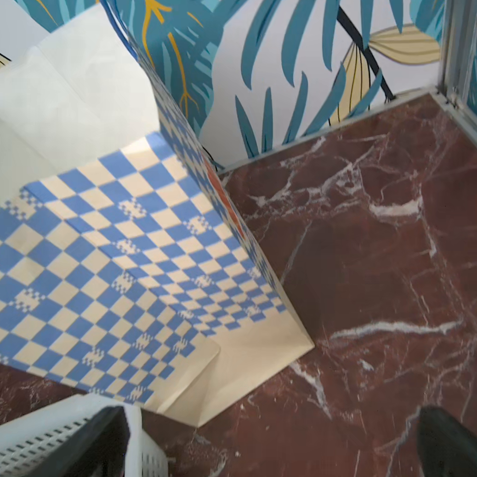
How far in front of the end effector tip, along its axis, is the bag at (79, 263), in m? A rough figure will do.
Something like 0.09 m.
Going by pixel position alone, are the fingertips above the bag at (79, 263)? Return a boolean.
False.
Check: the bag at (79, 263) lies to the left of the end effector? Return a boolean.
True
